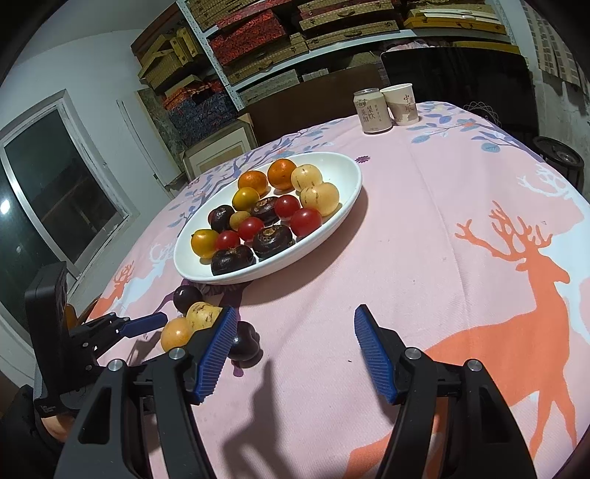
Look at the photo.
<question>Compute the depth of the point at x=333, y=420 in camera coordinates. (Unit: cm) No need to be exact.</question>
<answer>Estimated at 10 centimetres.</answer>
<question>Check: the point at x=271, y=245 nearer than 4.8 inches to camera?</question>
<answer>no</answer>
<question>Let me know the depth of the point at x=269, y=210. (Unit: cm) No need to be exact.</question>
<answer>I'd say 26 centimetres.</answer>
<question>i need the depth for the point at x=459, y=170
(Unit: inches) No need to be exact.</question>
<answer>Maybe 8 inches.</answer>
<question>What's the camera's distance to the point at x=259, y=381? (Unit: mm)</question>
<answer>I'd say 143 millimetres.</answer>
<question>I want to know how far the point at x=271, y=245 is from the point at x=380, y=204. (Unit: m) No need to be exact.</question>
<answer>Roughly 0.12 metres in a straight line.</answer>
